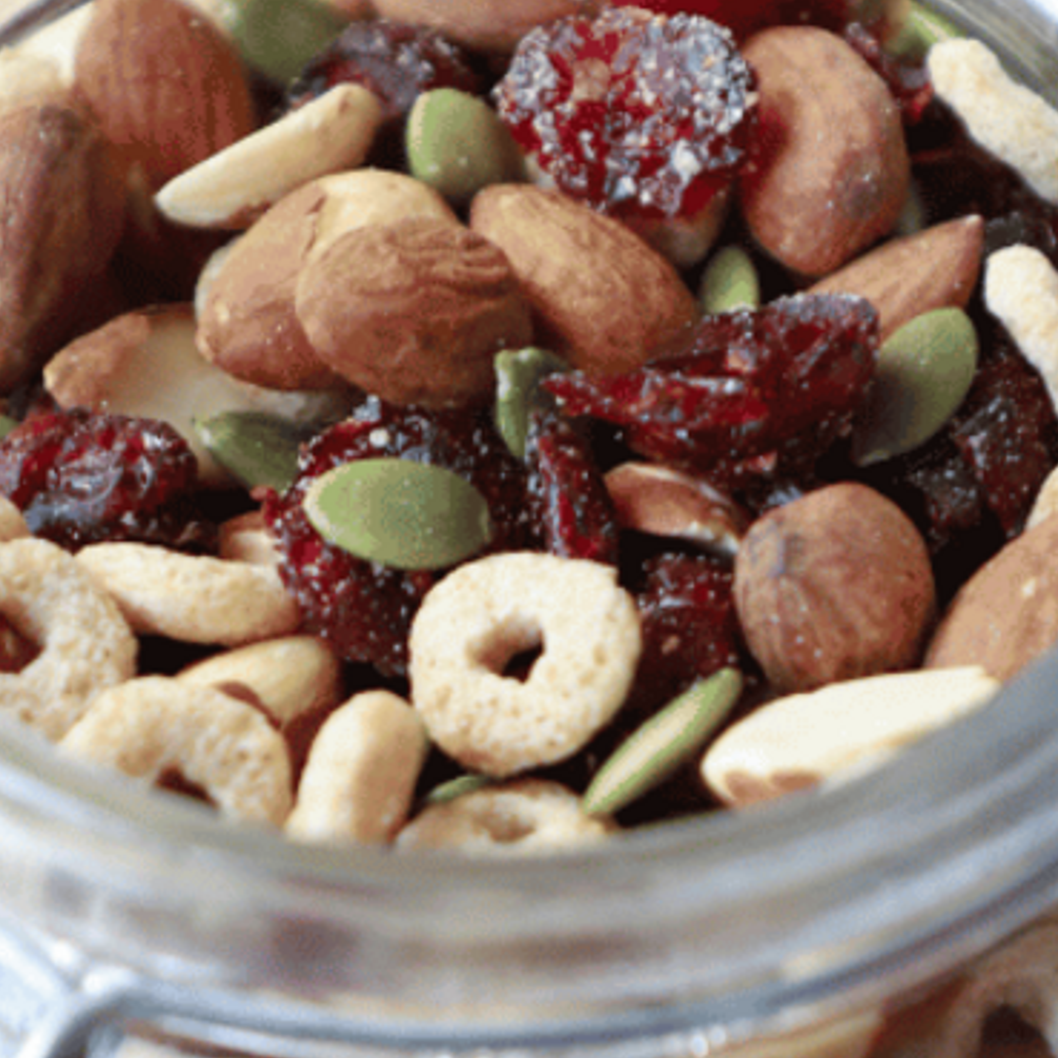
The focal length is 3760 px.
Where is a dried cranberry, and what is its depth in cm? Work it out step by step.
Location: (741, 391)
Edges: (566, 411), (873, 356)
Size in pixels = √((873 - 566)² + (411 - 356)²) = 312 px
Real size ≈ 1.9 cm
Depth = focal length × real size / size in pixels = 3760 × 1.9 / 312 = 22.9 cm
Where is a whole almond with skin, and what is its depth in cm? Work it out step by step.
Location: (32, 239)
Edges: (1, 397), (64, 104)
Size in pixels = √((64 - 1)² + (397 - 104)²) = 300 px
Real size ≈ 1.9 cm
Depth = focal length × real size / size in pixels = 3760 × 1.9 / 300 = 23.8 cm
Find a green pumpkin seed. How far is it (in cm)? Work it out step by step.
Location: (399, 514)
Edges: (305, 497), (488, 529)
Size in pixels = √((488 - 305)² + (529 - 497)²) = 186 px
Real size ≈ 1.1 cm
Depth = focal length × real size / size in pixels = 3760 × 1.1 / 186 = 22.2 cm
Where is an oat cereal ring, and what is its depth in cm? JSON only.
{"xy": [1022, 1053], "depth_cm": 21.5}
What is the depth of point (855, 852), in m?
0.191
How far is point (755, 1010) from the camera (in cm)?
20.2
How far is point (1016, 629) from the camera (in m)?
0.216
